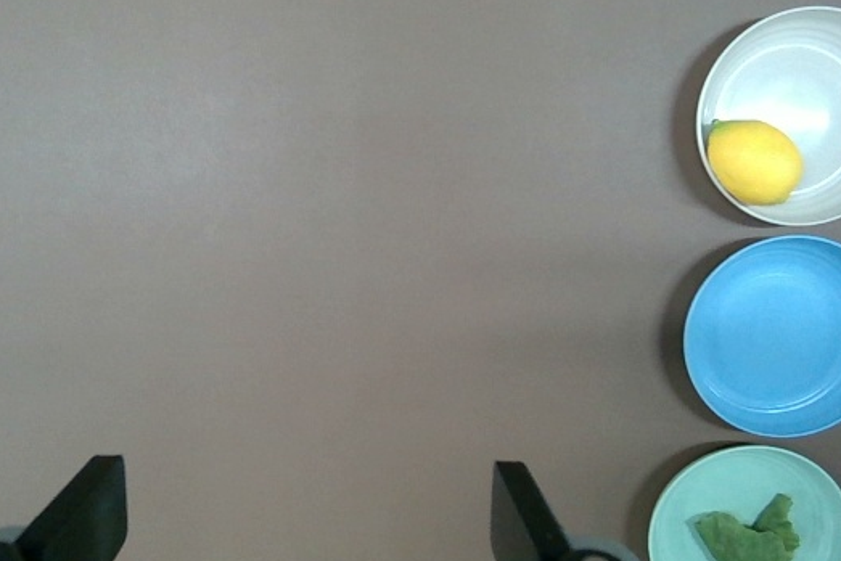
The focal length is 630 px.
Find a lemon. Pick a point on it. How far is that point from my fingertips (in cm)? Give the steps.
Where the fingertips would meet: pixel (310, 491), depth ~ 16.4 cm
Lemon: pixel (754, 159), depth ~ 54.4 cm
Forward = object depth - fingertip depth = 54.4 - 16.4 = 38.0 cm
Right of the fingertips ~ 36.8 cm
Down from the fingertips ~ -14.7 cm
Total distance = sqrt(forward**2 + right**2 + down**2) = sqrt(38.0**2 + 36.8**2 + (-14.7)**2) = 54.9 cm
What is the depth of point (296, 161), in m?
0.612
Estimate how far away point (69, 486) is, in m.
0.131
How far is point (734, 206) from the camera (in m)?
0.602
